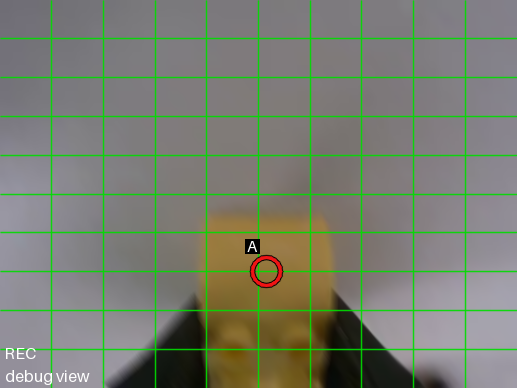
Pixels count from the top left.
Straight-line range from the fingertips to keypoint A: 2.8 cm.
